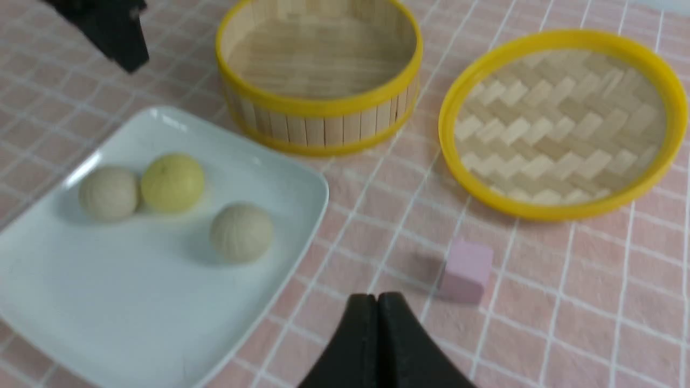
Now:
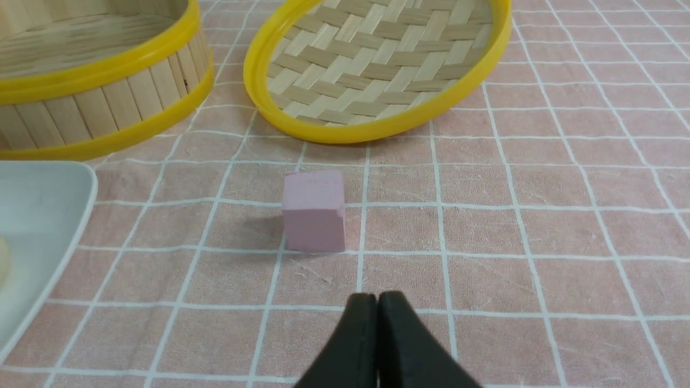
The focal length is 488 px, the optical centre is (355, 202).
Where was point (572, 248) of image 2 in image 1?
[645, 368]
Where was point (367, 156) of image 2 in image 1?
[515, 226]
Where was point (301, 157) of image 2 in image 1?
[464, 209]
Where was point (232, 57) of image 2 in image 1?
[432, 83]
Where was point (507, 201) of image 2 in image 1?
[614, 310]
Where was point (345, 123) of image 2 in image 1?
[509, 194]
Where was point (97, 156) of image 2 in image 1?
[323, 157]
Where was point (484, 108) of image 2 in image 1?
[628, 208]
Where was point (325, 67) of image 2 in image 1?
[506, 125]
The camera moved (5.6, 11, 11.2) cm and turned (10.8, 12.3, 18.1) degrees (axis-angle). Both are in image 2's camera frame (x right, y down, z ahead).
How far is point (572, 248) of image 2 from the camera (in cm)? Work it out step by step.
Match in image 1: (645, 368)
Lens distortion: small
With the camera's turn undone = (645, 368) rotated by (-10.8, -12.3, -18.1) degrees = (580, 371)
Disparity in y = 371 − 248 = 123 px
Pixels from centre = 371 − 202 = 169 px
Depth = (focal length × move down − pixels from centre × move ahead) ÷ disparity = (488 × 11 − 169 × 11.2) ÷ 123 = (5368 − 1892.8) ÷ 123 = 3475.2 ÷ 123 = 28.3 cm
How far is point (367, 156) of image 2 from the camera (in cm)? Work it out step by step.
Match in image 1: (515, 226)
Lens distortion: small
With the camera's turn undone = (515, 226) rotated by (-10.8, -12.3, -18.1) degrees = (422, 282)
Disparity in y = 282 − 156 = 126 px
Pixels from centre = 282 − 202 = 80 px
Depth = (focal length × move down − pixels from centre × move ahead) ÷ disparity = (488 × 11 − 80 × 11.2) ÷ 126 = (5368 − 896) ÷ 126 = 4472 ÷ 126 = 35.5 cm
